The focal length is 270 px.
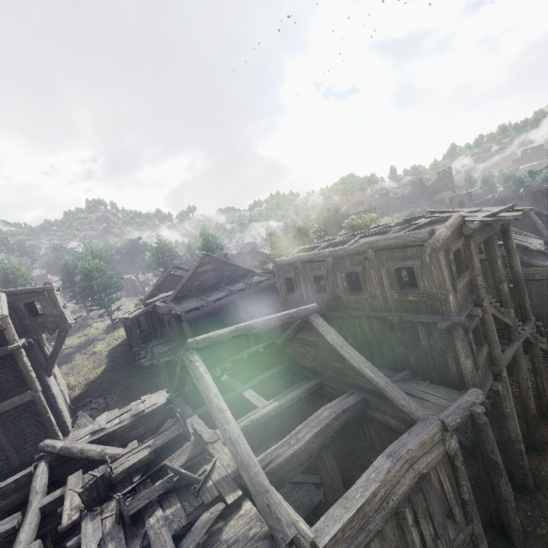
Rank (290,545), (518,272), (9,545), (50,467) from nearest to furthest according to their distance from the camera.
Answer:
(290,545)
(9,545)
(50,467)
(518,272)

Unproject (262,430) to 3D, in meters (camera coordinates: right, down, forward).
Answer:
(-0.62, 8.38, 14.70)

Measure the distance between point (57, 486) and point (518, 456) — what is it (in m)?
17.2

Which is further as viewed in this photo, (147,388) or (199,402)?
(147,388)

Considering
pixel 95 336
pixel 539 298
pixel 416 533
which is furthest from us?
pixel 95 336

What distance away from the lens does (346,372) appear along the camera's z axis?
31.6 feet

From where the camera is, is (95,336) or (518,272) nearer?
(518,272)

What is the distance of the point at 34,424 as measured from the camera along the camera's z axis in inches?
653

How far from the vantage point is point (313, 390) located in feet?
34.4

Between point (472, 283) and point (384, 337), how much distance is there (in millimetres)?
3742

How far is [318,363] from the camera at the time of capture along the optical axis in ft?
35.5

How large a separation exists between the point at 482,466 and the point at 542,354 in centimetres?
992

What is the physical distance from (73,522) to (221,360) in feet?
53.4

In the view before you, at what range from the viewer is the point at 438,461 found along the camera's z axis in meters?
6.87

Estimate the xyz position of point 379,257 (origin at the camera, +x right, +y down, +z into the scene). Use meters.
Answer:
(4.05, -0.64, 10.48)

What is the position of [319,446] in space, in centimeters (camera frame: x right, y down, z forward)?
(134, 506, 804)

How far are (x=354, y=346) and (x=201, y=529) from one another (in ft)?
29.3

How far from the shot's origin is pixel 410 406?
25.0 ft

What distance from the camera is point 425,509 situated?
6.59 m

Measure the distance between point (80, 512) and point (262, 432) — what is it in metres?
9.29

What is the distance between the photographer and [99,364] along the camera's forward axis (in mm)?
26031

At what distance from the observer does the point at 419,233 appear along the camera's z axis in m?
9.10

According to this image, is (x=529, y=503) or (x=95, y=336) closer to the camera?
(x=529, y=503)
